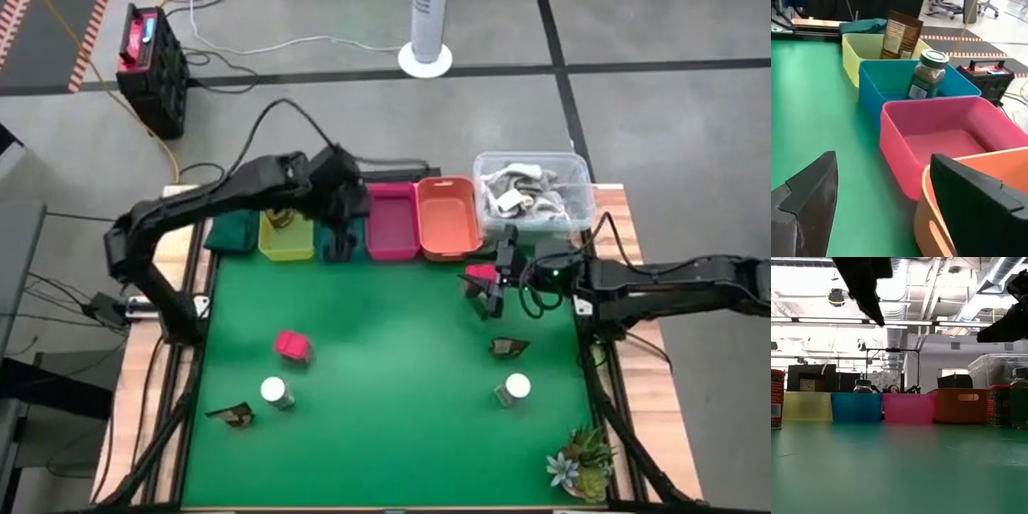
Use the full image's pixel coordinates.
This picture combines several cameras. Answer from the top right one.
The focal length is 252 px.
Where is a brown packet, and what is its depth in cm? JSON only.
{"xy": [900, 35], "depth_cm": 51.8}
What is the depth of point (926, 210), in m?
0.23
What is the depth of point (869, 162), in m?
0.35
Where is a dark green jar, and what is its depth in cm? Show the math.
Position in the image: (925, 73)
Endpoints: (914, 72), (942, 81)
Apparent size = √((942 − 914)² + (81 − 72)²) = 29 px
Real size ≈ 4.7 cm
Depth = focal length × real size / apparent size = 252 × 4.7 / 29 = 40.8 cm
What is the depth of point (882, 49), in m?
0.55
